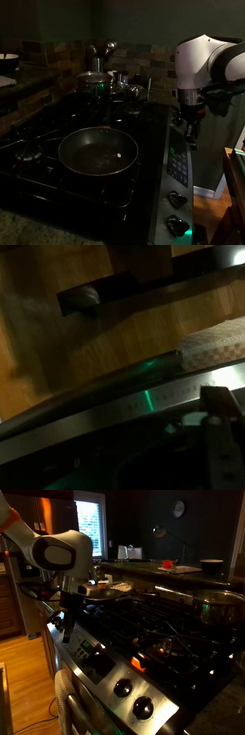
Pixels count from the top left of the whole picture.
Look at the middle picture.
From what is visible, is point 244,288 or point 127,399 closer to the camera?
point 127,399

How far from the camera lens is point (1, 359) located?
1.18 meters

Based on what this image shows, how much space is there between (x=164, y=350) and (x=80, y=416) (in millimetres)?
850

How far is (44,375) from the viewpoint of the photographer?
3.794 feet

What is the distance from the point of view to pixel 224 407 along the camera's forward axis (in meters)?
0.14

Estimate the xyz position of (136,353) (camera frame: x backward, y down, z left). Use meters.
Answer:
(-1.094, -0.047, -0.051)

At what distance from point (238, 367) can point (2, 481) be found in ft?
0.65

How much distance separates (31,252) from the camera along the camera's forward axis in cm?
112.4

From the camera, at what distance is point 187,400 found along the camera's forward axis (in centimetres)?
23.3

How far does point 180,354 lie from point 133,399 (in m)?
0.15

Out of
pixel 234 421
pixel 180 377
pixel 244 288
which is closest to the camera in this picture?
pixel 234 421

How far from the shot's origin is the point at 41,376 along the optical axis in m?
1.16

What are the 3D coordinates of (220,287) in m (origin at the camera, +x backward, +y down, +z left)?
(-1.028, -0.265, -0.323)

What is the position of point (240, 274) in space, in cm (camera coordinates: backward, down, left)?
(-101.3, -30.5, -38.5)

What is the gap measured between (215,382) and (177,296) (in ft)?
2.84

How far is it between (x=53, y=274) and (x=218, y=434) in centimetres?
110.0

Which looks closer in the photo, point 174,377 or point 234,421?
point 234,421

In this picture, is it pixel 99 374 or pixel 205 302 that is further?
pixel 99 374

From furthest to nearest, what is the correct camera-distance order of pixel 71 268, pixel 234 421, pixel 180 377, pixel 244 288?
pixel 71 268
pixel 244 288
pixel 180 377
pixel 234 421

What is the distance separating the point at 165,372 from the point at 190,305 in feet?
2.43

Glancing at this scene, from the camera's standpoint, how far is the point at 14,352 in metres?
1.17

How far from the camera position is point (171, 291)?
1.06 m

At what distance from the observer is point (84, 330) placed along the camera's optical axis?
44.02 inches
